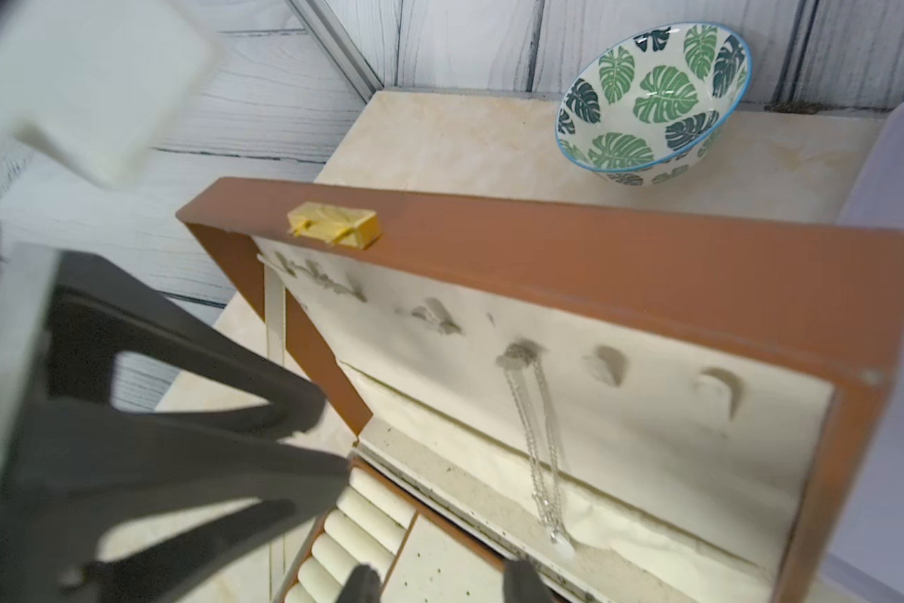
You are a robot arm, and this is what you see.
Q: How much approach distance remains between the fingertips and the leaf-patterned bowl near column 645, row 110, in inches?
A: The leaf-patterned bowl near column 645, row 110: 12.7 in.
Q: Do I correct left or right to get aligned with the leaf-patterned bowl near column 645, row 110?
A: Looks like right.
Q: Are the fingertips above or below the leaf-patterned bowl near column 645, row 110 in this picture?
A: The fingertips appear below the leaf-patterned bowl near column 645, row 110 in the picture.
